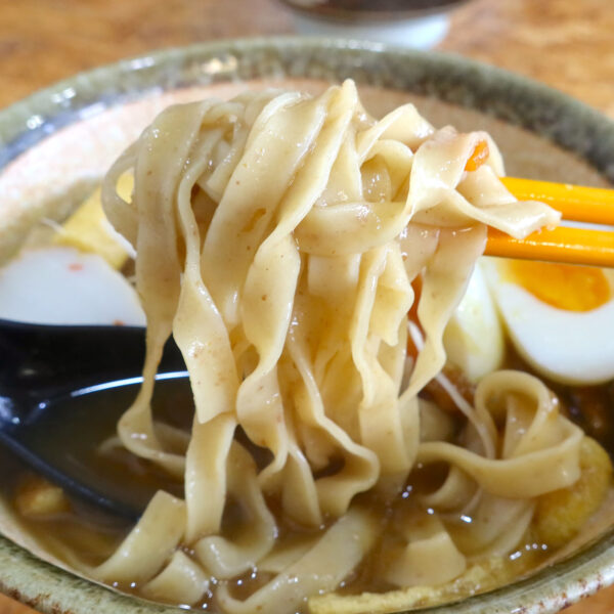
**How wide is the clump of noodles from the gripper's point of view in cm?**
12.8

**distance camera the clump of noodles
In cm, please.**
27.1

